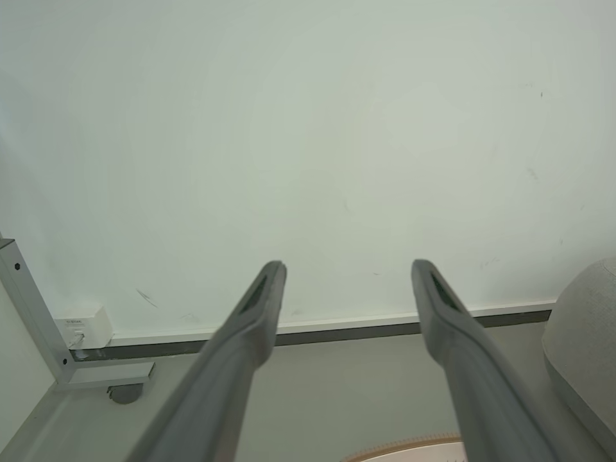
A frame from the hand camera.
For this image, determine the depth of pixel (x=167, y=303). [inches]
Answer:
Depth: 30.2 inches.
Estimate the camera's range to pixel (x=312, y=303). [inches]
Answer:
Pixel (x=312, y=303) sits about 30.6 inches away.
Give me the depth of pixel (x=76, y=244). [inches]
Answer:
Estimated at 27.9 inches.
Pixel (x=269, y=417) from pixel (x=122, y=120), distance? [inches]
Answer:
About 25.6 inches apart.
